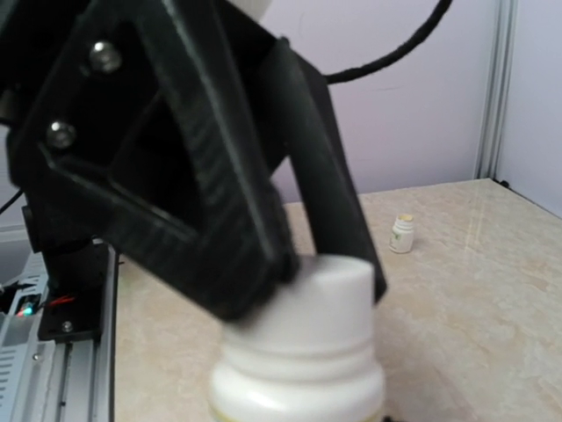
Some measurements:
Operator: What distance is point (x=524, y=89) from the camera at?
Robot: approximately 77.7 cm
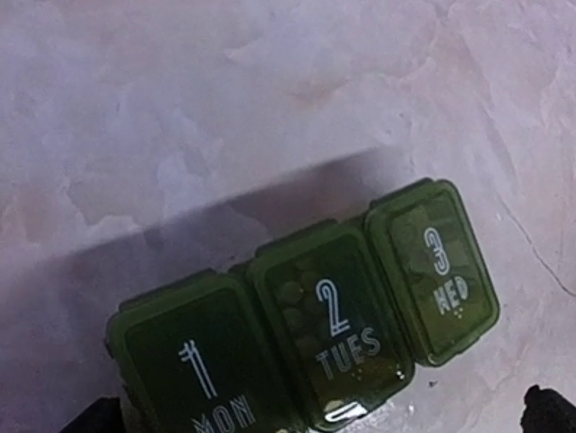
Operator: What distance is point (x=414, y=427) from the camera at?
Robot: approximately 13.7 cm
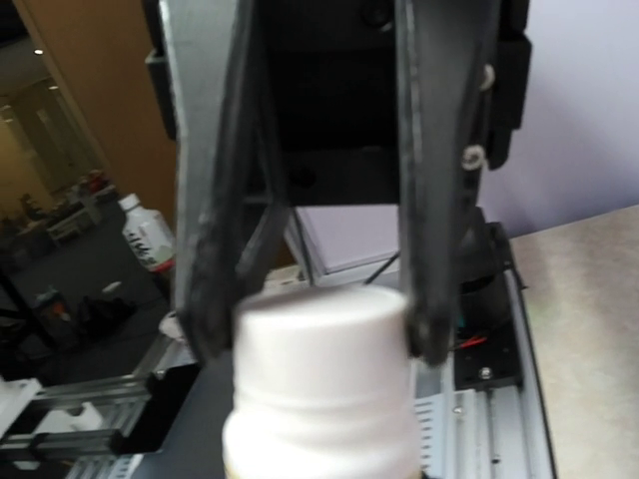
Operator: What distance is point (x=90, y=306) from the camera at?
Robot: approximately 301.0 cm
